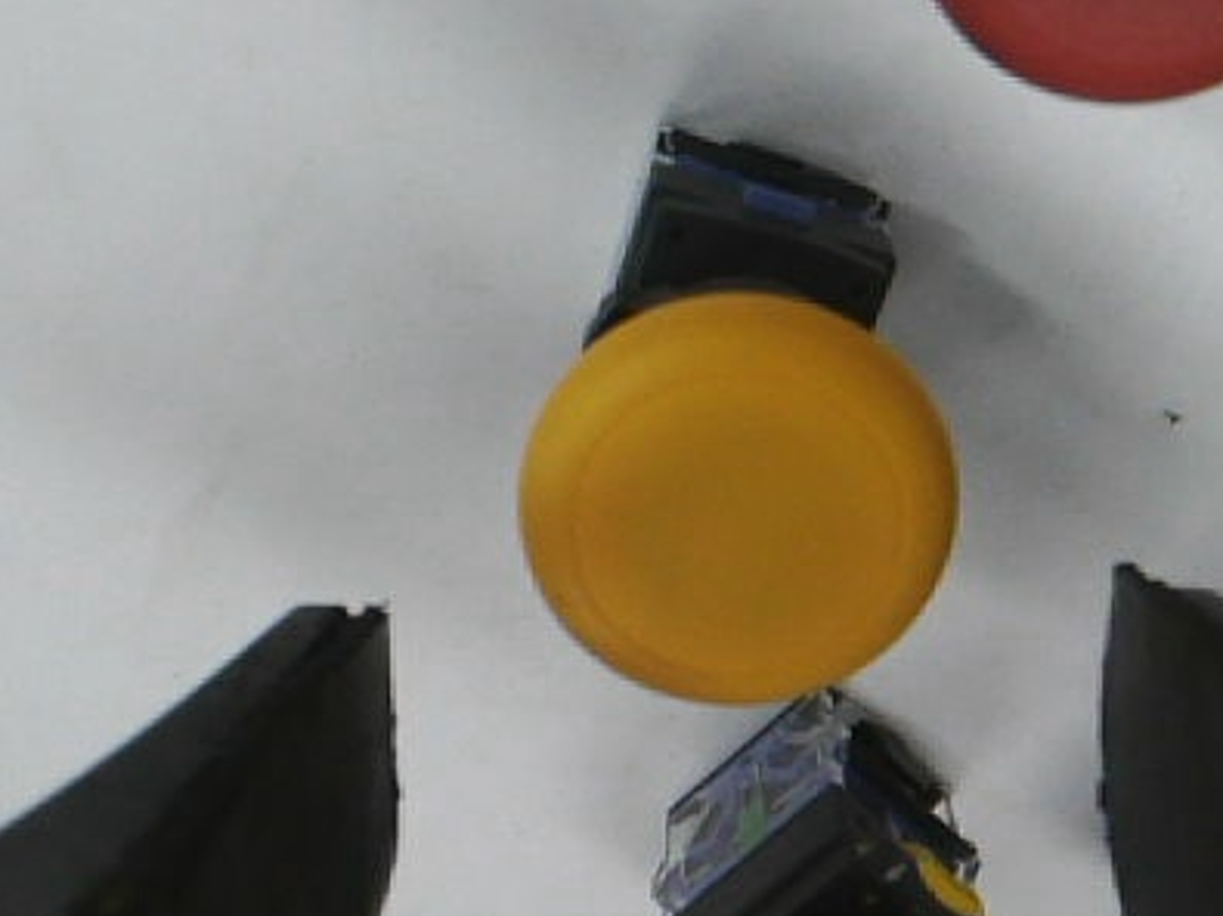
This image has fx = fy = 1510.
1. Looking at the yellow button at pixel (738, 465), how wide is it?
1.5 inches
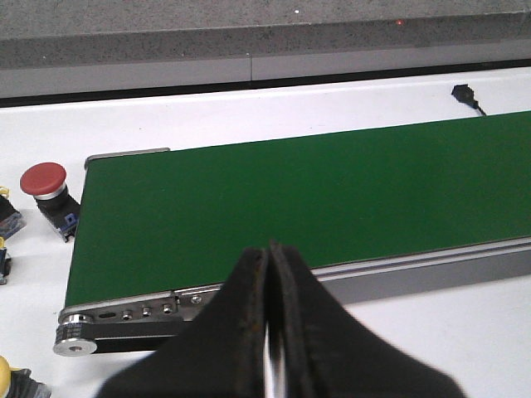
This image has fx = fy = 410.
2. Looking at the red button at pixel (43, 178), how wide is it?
1.5 inches
